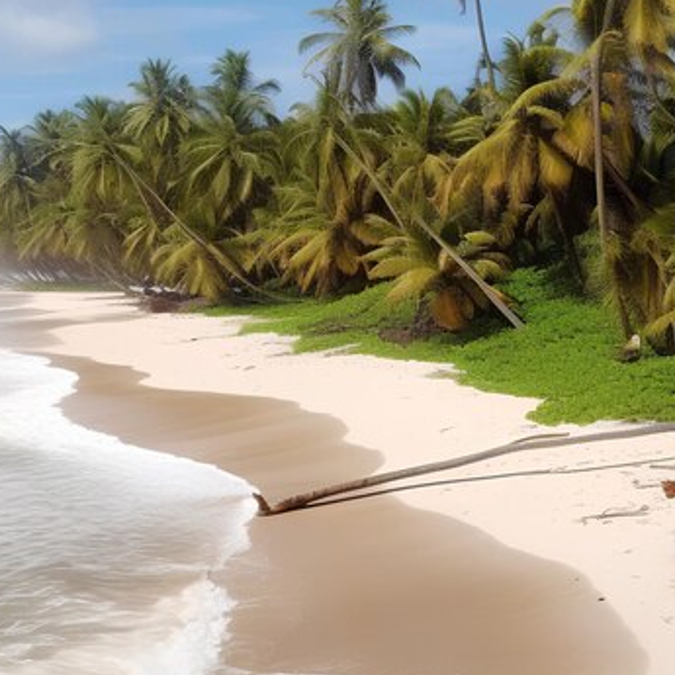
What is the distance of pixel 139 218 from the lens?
143ft

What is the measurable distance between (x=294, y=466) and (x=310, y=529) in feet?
8.20

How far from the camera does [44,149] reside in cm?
6544

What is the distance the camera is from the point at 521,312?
20.3m

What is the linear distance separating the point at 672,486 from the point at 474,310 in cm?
1229

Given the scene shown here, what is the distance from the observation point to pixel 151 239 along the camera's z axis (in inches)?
1565

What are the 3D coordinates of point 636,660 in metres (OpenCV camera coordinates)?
(1.74, 1.88, 5.42)

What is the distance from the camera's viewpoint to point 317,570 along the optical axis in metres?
7.34

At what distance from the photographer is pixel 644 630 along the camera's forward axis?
5.79m

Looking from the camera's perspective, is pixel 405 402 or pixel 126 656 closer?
pixel 126 656

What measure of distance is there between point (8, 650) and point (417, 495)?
457 cm

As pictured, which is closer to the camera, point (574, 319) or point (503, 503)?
point (503, 503)

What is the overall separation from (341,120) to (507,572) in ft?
74.4

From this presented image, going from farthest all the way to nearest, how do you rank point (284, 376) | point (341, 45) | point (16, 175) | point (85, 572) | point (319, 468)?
point (16, 175)
point (341, 45)
point (284, 376)
point (319, 468)
point (85, 572)

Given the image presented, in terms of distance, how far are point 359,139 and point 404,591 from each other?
2083cm

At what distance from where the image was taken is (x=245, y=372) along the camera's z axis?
62.4ft

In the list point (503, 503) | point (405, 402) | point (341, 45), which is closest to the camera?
point (503, 503)

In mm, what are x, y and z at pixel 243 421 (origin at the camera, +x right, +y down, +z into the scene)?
(-1430, 1273, 13896)

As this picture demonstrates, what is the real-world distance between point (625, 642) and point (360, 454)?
5788 mm

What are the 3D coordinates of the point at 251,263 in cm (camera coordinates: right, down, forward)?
(-329, -283, 3487)

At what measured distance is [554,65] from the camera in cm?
2098

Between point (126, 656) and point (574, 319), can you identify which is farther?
point (574, 319)

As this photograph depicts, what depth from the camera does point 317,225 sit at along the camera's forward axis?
29.3 meters
